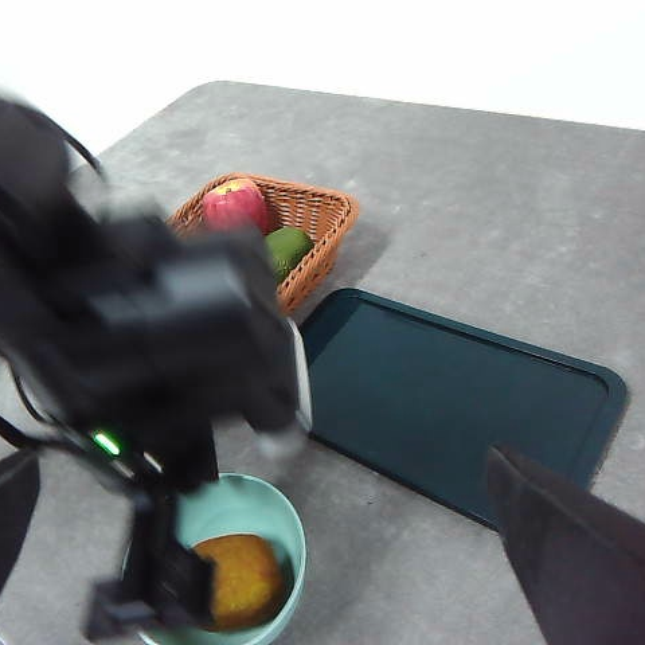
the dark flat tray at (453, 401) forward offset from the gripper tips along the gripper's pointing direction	32.5 centimetres
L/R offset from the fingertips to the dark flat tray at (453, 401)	right 15.3 centimetres
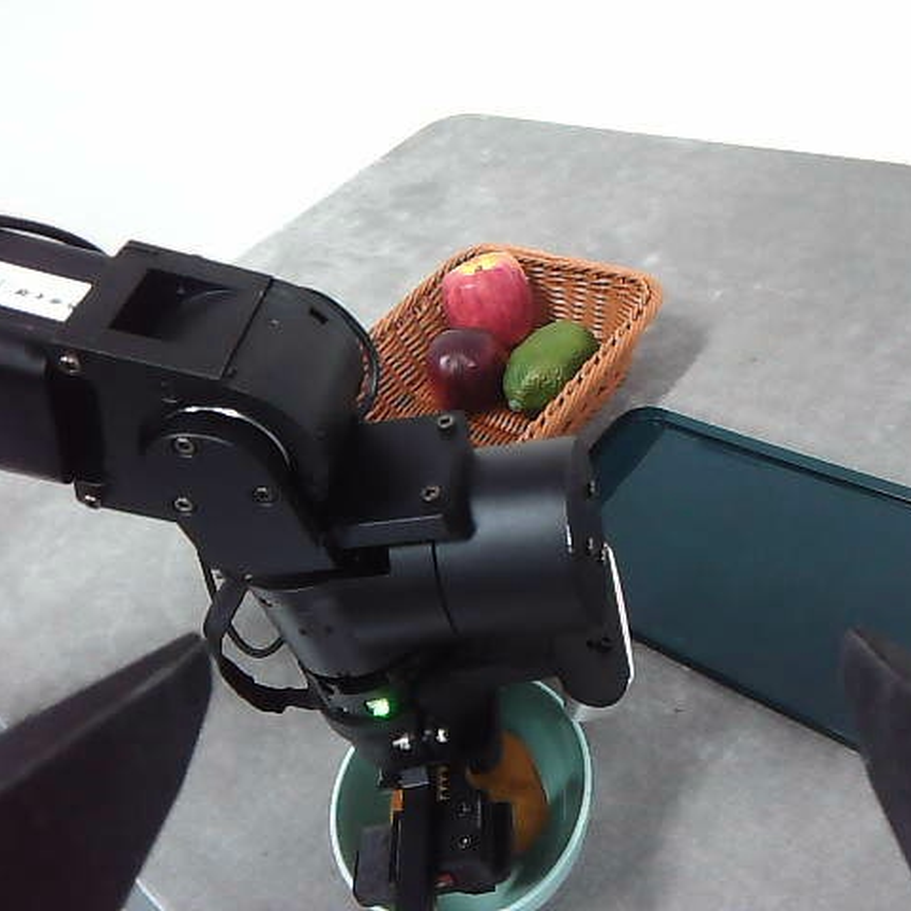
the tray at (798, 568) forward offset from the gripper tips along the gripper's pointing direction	32.2 centimetres
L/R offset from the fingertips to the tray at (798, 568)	right 15.3 centimetres
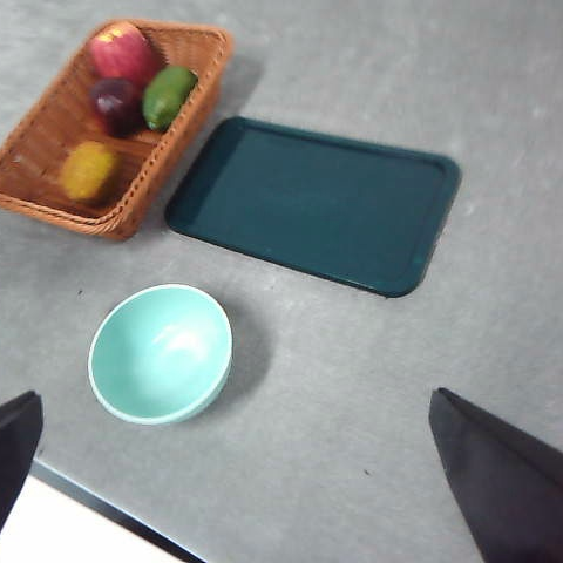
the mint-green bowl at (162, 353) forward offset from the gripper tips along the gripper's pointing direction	31.9 centimetres
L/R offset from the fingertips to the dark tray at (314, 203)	right 7.9 centimetres
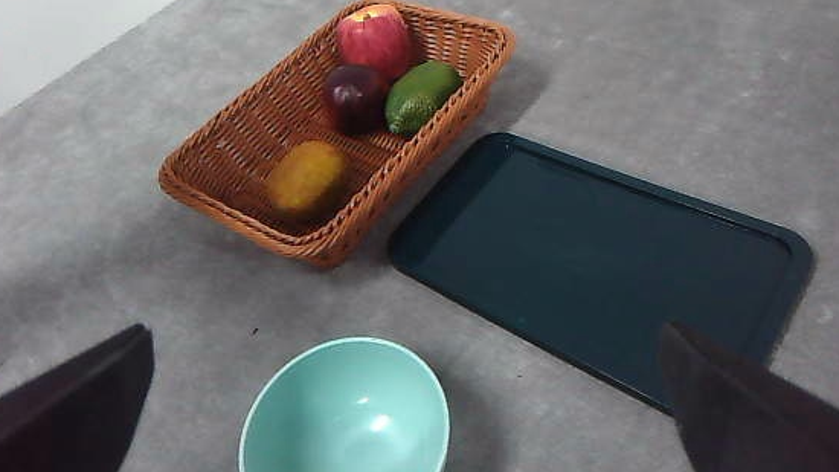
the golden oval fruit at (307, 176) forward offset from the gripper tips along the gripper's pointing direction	39.2 centimetres
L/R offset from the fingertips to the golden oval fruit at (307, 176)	left 7.6 centimetres
